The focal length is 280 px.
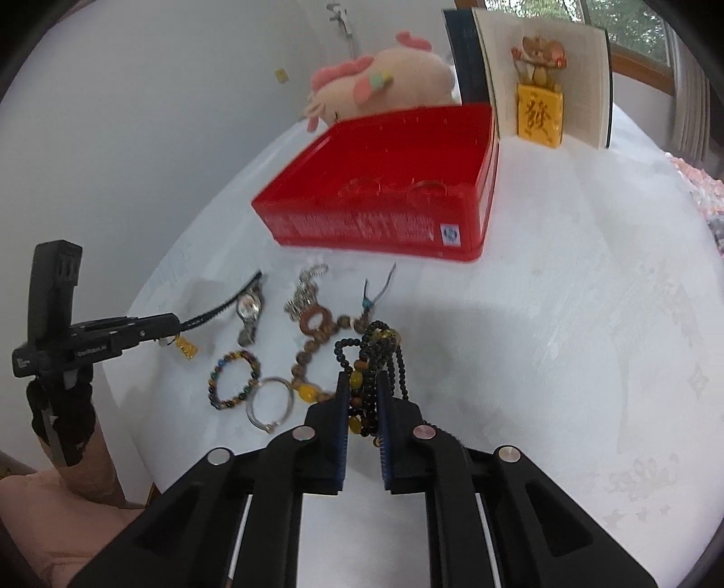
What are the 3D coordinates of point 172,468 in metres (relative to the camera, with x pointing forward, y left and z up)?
(0.202, 0.195, -0.165)

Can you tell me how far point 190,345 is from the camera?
0.273m

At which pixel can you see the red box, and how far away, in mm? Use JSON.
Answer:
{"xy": [362, 226], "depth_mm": 240}

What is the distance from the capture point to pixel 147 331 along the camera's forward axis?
186 mm

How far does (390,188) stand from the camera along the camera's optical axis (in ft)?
1.055

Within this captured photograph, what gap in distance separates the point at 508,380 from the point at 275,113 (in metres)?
1.678

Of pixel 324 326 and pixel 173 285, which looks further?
pixel 173 285

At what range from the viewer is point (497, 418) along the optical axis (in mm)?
146

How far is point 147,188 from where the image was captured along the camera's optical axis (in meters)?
0.842

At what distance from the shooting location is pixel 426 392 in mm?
173

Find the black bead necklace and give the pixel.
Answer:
(380, 358)

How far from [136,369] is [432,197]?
1.508 ft

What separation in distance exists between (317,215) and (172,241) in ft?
3.793

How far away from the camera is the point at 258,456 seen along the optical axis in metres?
0.071

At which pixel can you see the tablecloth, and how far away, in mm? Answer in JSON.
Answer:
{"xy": [566, 317], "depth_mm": 161}

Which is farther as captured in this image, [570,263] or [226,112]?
[226,112]

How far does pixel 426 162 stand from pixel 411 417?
34.8cm

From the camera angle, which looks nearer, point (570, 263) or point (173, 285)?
point (570, 263)

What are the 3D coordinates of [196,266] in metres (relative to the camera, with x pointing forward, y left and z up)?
(0.407, 0.279, 0.071)

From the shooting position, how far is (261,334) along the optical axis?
10.17 inches

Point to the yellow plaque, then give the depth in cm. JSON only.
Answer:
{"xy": [540, 116], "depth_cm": 26.0}
